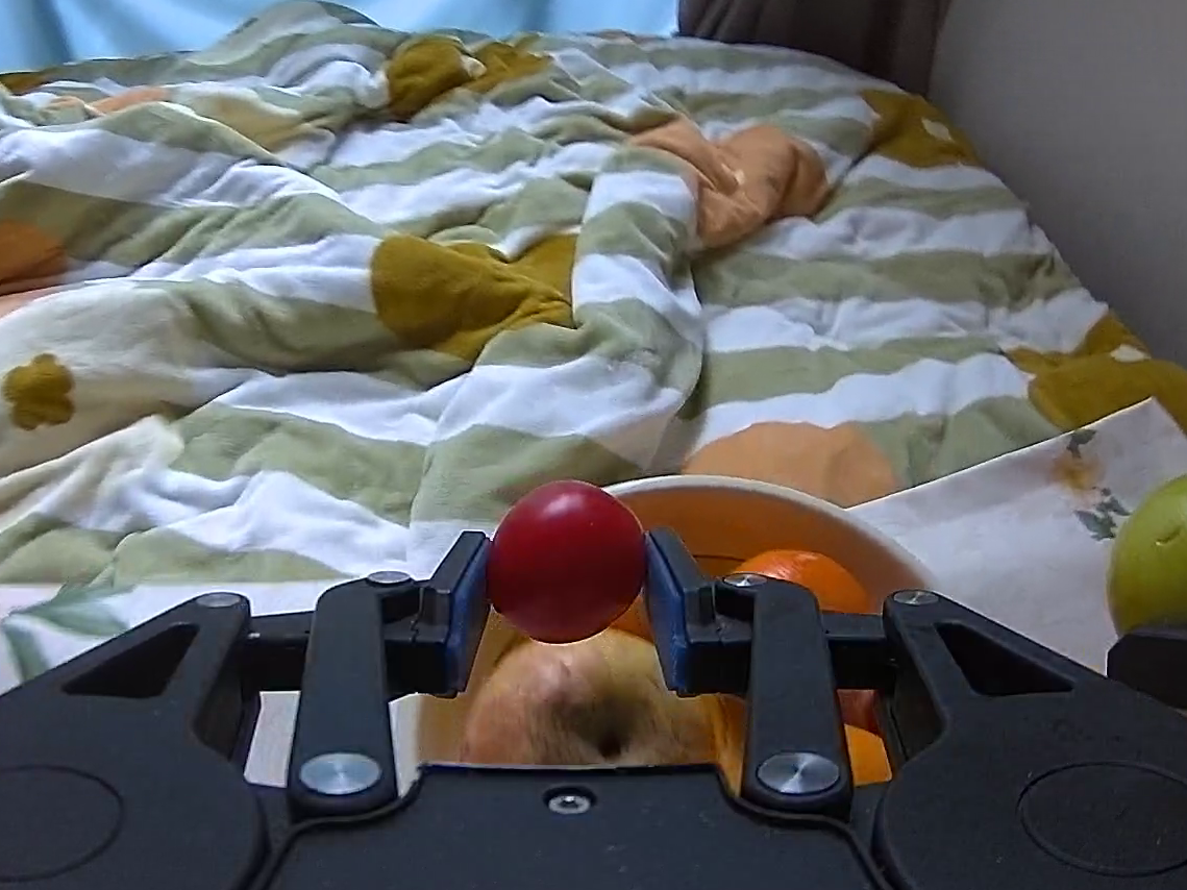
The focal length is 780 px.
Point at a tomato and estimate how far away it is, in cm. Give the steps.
Position in the image: (565, 560)
Opposite edges: (511, 624), (618, 501)
Size in the image = √((618 − 511)² + (624 − 501)²) = 163 px
True size ≈ 2.9 cm
Depth = focal length × true size / size in the image = 780 × 2.9 / 163 = 13.9 cm
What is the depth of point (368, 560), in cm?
45.6
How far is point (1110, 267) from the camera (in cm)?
83.8
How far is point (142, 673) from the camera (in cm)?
8.8
